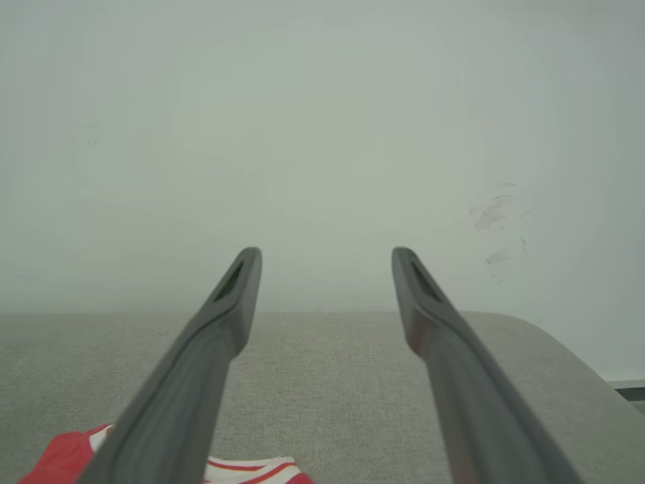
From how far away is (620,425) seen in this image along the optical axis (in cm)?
29.4

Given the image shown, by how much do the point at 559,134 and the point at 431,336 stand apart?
668 mm

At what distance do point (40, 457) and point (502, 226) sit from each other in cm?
71.0

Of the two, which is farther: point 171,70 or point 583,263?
point 583,263

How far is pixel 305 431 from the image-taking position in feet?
0.93

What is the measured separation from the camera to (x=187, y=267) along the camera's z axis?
650 millimetres

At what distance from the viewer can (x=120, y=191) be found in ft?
2.00

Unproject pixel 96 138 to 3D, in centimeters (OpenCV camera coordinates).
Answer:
(-41.1, -18.8, 58.2)

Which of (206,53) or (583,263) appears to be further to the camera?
(583,263)

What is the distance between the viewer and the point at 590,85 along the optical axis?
54.6cm

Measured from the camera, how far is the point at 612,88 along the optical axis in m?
0.55

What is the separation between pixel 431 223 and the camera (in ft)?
2.03

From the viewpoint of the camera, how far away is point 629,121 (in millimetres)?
561

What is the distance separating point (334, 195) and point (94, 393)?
44.9cm

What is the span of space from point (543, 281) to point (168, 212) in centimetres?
75.2

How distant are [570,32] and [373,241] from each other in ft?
1.58

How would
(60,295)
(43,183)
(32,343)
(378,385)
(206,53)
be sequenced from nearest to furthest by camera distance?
(378,385), (32,343), (206,53), (43,183), (60,295)

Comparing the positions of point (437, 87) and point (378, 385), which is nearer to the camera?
point (378, 385)

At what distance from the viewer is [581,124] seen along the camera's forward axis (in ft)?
1.85

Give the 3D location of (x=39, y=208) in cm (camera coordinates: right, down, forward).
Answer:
(-55.0, -6.5, 62.0)

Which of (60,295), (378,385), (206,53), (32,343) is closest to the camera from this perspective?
(378,385)

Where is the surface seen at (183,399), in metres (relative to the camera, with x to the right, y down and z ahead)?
(-0.028, 0.032, 0.066)

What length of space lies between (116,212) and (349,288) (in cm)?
47.6
